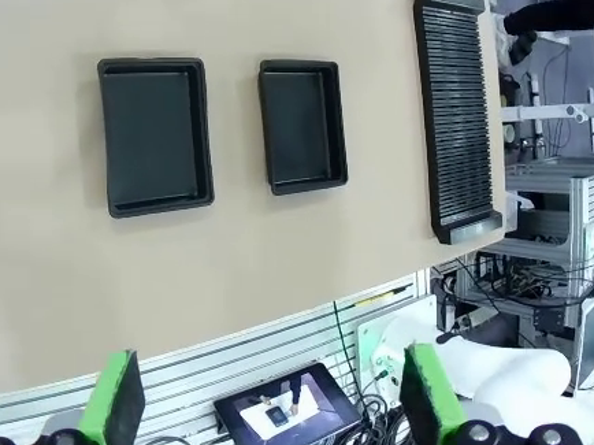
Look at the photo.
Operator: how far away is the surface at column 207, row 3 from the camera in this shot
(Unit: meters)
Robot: 0.622m
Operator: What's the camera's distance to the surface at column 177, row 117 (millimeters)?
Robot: 618mm
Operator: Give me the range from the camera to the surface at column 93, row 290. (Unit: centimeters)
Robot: 58.1cm
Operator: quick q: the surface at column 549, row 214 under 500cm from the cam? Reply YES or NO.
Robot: YES
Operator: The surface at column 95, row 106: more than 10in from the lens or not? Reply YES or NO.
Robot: YES
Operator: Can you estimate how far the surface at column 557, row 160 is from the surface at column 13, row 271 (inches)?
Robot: 98.8in
